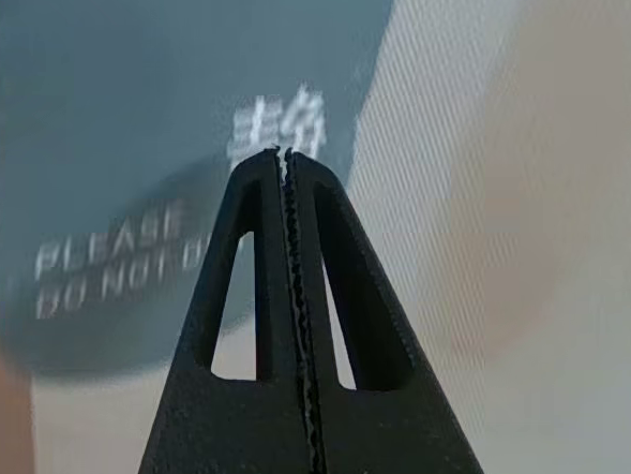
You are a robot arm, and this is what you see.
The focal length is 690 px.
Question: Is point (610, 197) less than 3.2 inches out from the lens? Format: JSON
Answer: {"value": false}

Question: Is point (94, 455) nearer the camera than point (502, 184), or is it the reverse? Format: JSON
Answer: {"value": "point (502, 184)"}

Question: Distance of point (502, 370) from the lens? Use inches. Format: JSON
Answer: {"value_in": 8}

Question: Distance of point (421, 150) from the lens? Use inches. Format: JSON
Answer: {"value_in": 7}

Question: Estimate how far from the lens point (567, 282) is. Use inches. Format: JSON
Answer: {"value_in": 7}

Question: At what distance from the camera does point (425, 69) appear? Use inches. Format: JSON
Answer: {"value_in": 7}

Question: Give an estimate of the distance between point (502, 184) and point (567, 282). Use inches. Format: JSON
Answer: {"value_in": 1}

